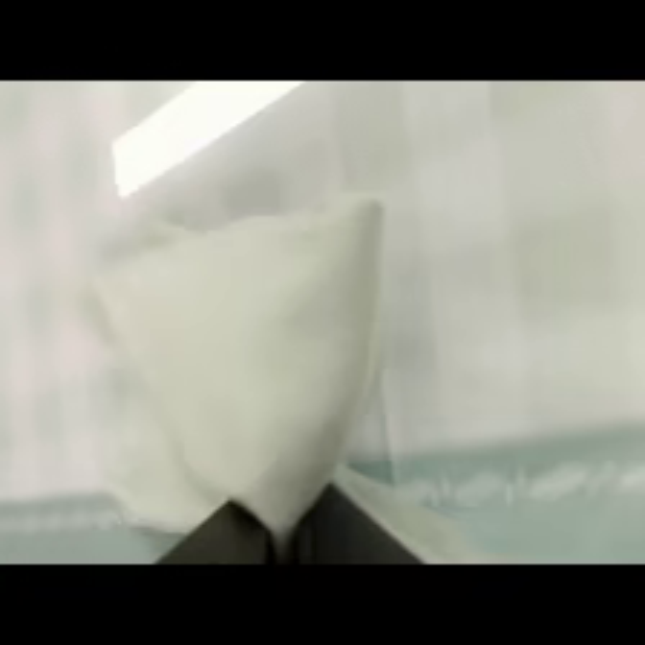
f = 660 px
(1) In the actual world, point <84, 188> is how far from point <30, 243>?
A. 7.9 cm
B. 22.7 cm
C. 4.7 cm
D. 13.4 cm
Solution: A
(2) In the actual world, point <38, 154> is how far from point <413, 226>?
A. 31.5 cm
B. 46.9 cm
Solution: A
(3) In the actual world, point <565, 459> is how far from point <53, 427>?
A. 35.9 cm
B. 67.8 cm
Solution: A
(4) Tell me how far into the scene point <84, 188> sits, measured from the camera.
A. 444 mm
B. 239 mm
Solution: A
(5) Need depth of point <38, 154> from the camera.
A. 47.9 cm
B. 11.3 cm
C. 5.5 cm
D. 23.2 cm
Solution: A
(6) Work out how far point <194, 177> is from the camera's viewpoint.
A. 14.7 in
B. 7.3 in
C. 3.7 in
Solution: A
